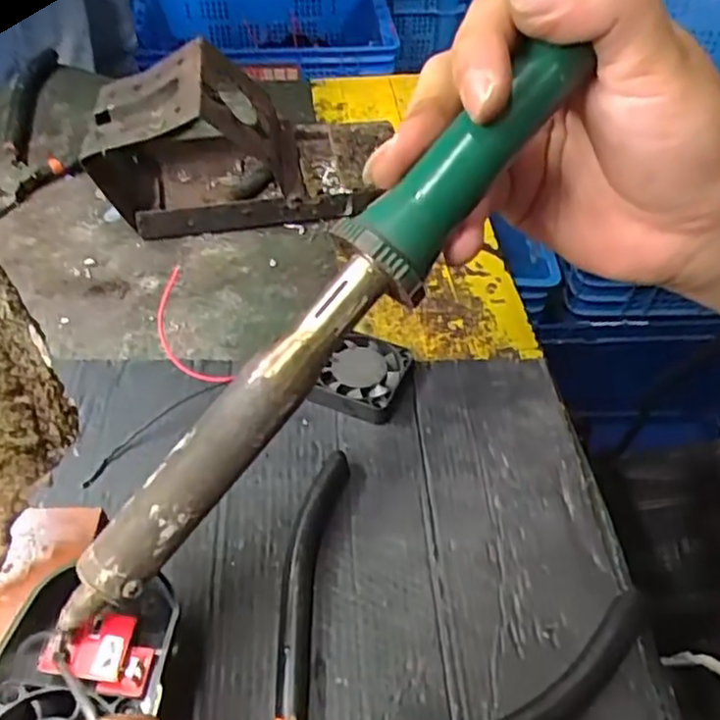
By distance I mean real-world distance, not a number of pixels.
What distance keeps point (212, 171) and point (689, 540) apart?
37.1 centimetres

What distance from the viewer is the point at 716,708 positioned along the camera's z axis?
34.1cm

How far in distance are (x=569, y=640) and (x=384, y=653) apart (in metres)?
0.07

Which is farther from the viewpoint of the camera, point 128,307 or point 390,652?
point 128,307

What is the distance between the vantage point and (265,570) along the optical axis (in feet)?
0.83

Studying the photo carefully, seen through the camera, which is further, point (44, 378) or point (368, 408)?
point (368, 408)

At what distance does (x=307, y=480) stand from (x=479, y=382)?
0.305ft

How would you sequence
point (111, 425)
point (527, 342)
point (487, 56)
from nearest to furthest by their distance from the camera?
1. point (487, 56)
2. point (111, 425)
3. point (527, 342)

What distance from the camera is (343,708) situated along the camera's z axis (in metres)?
0.22

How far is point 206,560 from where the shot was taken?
253 millimetres

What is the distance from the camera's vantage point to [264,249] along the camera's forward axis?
380 millimetres

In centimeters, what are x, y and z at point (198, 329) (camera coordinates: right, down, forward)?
(-8.0, -1.5, 33.8)

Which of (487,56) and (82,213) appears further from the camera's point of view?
(82,213)

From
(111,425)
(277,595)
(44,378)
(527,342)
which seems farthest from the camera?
(527,342)

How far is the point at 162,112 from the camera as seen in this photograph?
338mm

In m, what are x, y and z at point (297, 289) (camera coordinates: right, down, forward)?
(-0.033, -0.037, 0.360)

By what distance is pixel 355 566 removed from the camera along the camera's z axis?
10.03 inches

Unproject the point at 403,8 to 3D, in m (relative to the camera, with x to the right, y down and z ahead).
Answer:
(0.111, -0.893, 1.731)

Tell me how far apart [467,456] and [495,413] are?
0.087 ft

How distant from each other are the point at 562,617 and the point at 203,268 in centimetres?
24.5

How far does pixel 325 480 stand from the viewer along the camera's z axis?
26.6 cm

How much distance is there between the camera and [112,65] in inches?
49.05

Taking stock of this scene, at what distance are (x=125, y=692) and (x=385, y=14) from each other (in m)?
1.72
